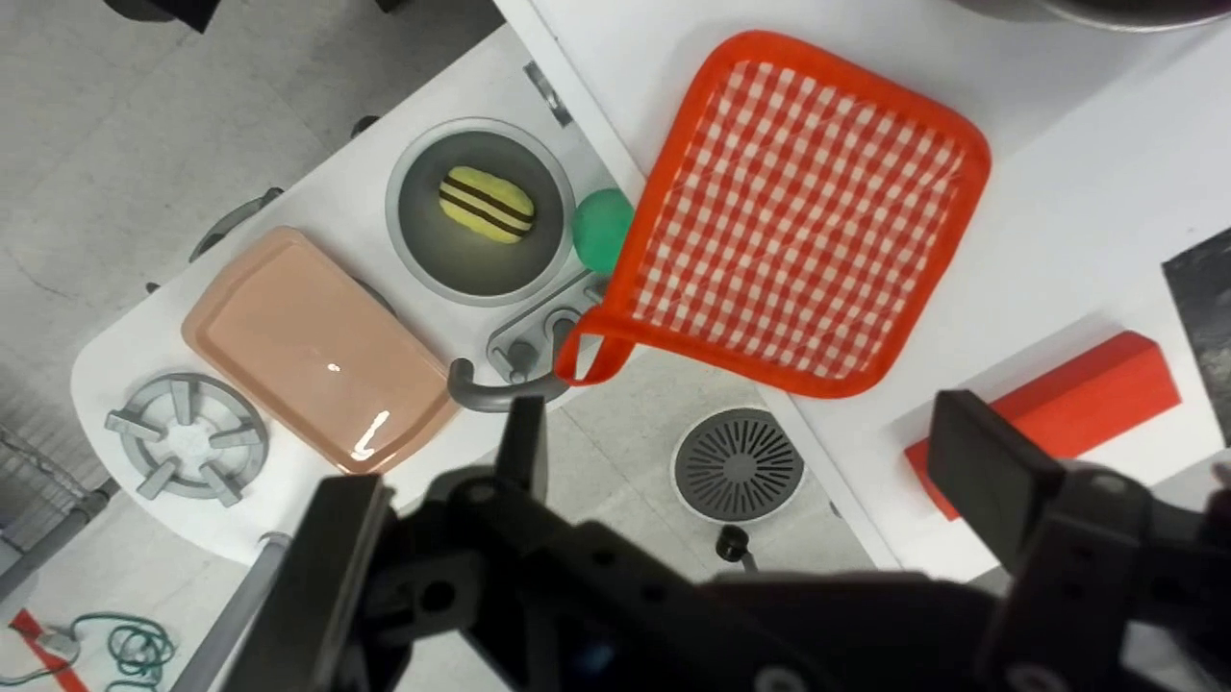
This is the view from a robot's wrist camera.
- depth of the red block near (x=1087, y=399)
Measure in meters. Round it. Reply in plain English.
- From the viewpoint of this photo, the red block near (x=1087, y=399) is 0.25 meters away.
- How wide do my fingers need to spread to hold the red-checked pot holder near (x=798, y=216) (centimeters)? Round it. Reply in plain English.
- From the image, the width of the red-checked pot holder near (x=798, y=216) is estimated at 10 centimeters.
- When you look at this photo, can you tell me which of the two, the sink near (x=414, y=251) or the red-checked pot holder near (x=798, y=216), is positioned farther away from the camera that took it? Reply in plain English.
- Of the sink near (x=414, y=251) and the red-checked pot holder near (x=798, y=216), the more distant from the viewpoint is the sink.
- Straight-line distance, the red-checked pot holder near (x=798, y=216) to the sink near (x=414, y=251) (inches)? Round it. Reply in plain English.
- Measured in 3D, the distance from the red-checked pot holder near (x=798, y=216) to the sink near (x=414, y=251) is 18 inches.
